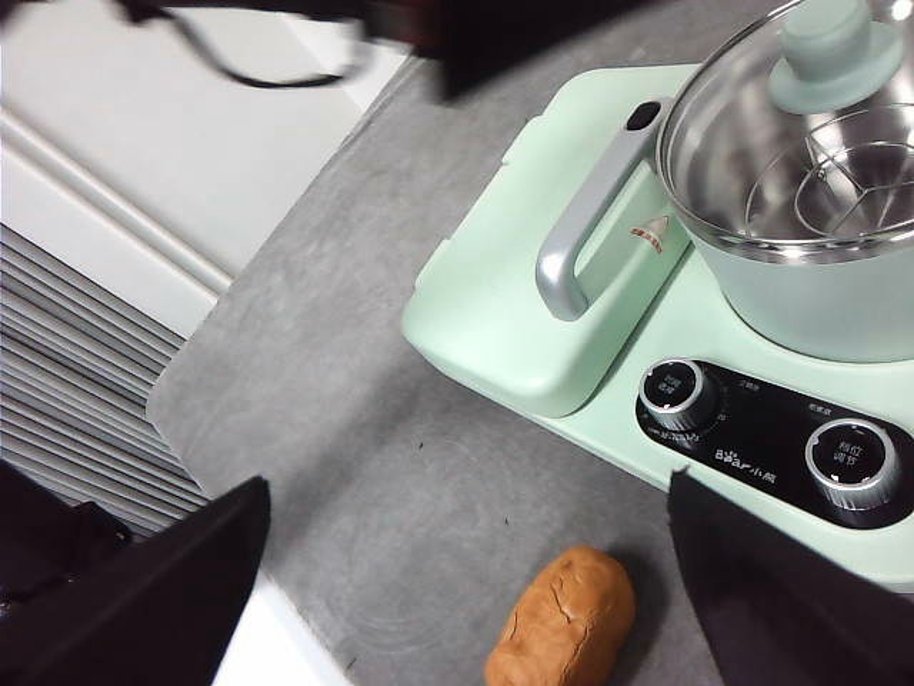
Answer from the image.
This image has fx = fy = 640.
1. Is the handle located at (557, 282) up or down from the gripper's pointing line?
down
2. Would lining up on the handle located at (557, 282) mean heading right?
yes
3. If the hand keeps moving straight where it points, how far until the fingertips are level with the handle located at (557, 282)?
234 mm
